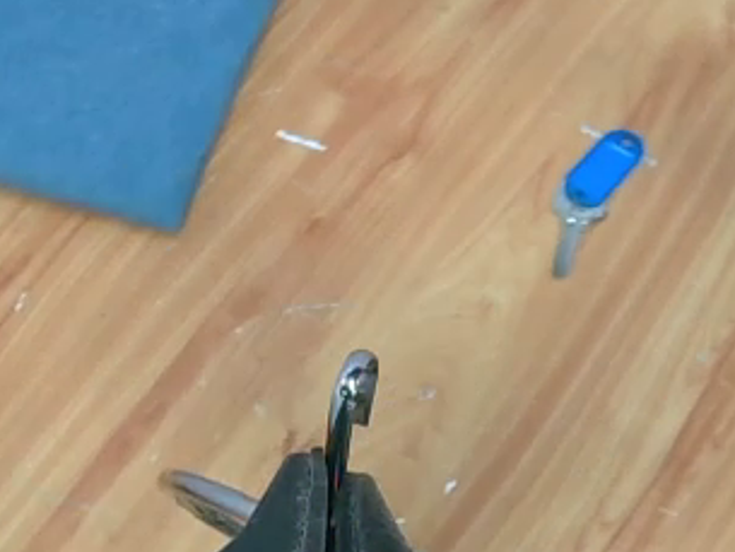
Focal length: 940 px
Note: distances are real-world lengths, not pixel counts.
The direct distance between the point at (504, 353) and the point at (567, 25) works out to 7.3 inches.
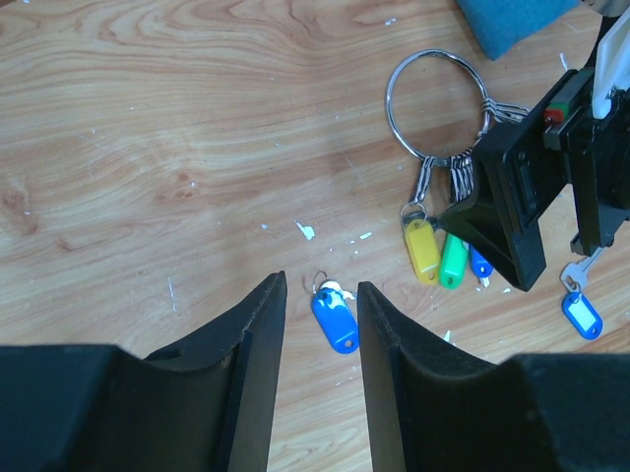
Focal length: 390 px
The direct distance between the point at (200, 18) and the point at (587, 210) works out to 9.6 inches.
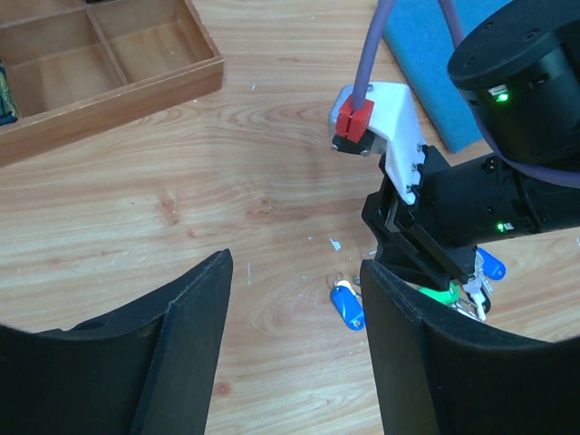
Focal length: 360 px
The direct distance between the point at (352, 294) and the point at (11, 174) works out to 13.0 inches.
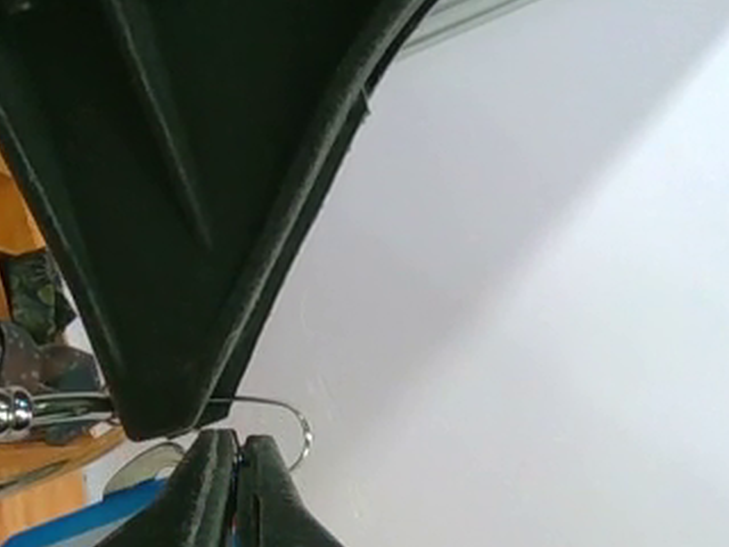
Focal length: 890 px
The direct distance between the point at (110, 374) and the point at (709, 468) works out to 25.5 inches.
